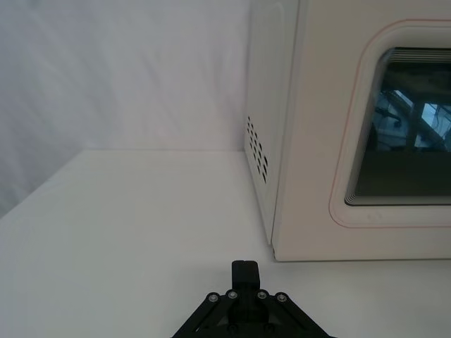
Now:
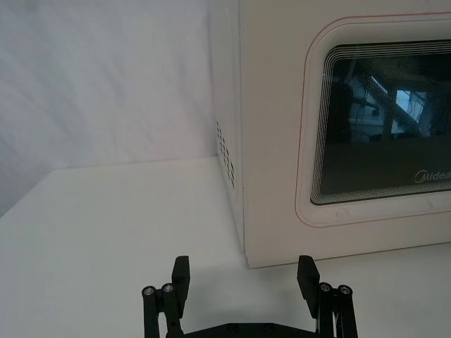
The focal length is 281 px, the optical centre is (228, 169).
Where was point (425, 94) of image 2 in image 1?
out of view
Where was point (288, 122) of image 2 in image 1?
[333, 121]
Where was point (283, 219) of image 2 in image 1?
[315, 216]
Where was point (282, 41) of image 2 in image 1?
[339, 40]
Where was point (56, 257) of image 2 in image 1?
[88, 234]
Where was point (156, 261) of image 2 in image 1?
[182, 247]
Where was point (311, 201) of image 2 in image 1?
[345, 202]
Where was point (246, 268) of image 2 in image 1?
[273, 261]
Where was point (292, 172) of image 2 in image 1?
[330, 171]
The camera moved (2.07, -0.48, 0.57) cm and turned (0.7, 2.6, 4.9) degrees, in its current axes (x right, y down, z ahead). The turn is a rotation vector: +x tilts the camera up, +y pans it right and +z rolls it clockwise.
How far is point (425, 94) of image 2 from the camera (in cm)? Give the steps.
Match in image 1: out of view, so can't triangulate
Depth by eye ≈ 20.3 cm
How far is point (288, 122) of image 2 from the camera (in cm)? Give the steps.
Match in image 1: (333, 121)
Lens distortion: small
Corrected for the turn = (333, 121) rotated by (-0.7, -2.6, -4.9) degrees = (314, 117)
Parallax in x = 314 − 288 = 26 px
Pixels from centre = 314 − 228 = 86 px
Depth = (focal length × move right − pixels from centre × move ahead) / parallax = (281 × 2.07 − 86 × 0.57) / 26 = (581.67 − 49.02) / 26 = 532.65 / 26 = 20.5 cm
